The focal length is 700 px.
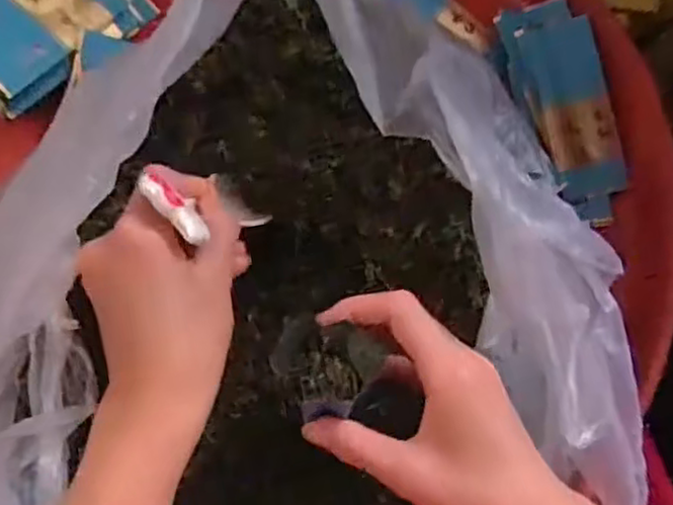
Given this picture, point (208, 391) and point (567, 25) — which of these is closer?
point (208, 391)

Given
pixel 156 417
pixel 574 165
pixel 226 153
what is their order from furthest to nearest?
pixel 574 165, pixel 226 153, pixel 156 417

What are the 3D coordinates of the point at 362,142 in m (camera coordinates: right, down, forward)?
(0.016, -0.065, 0.432)

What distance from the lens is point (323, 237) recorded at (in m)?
0.443

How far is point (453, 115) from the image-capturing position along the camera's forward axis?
0.322m

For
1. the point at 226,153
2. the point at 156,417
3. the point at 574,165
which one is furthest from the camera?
the point at 574,165

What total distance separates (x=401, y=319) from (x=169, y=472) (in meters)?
0.127

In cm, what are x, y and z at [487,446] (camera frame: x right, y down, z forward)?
(6.6, 8.5, 30.0)

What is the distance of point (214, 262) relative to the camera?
0.344 m

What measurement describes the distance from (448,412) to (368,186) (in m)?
0.174

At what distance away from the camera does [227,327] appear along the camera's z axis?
341mm

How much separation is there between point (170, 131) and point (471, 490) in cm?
26.6

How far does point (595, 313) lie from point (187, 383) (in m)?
0.197

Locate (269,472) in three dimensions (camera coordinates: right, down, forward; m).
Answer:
(-0.038, 0.126, 0.391)

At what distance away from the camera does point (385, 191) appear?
0.433 m

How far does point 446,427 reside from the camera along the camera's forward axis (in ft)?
0.994

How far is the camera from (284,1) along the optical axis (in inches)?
16.56

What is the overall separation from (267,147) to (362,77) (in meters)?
0.087

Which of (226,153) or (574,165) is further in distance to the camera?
(574,165)

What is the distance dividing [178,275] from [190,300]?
0.041ft

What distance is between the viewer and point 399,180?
1.406 ft

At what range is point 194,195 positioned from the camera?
366 mm

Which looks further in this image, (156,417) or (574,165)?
(574,165)
